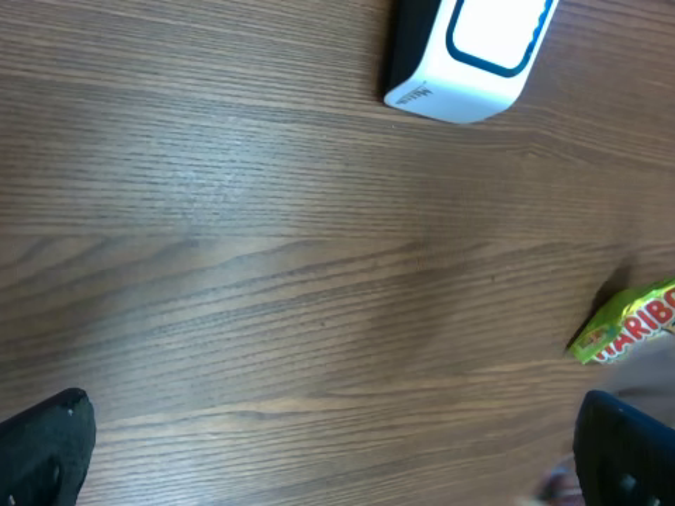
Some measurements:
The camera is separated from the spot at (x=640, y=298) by 457 mm.
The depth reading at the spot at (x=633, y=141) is 485 mm.
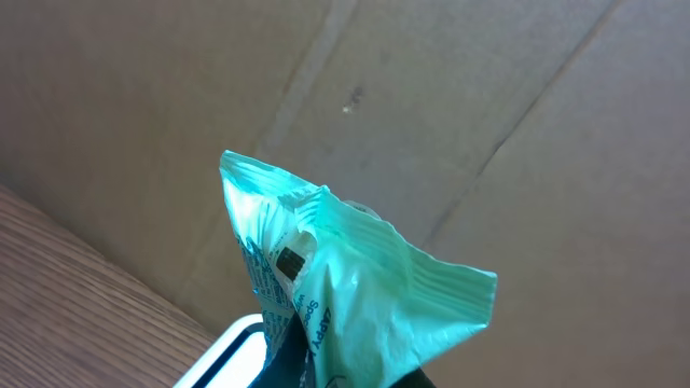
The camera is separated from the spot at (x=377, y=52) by 235 mm.
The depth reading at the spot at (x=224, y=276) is 305 mm.
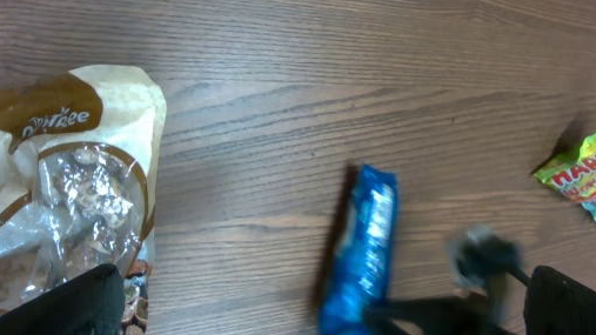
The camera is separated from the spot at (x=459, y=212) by 430 mm.
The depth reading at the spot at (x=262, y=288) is 358 mm.
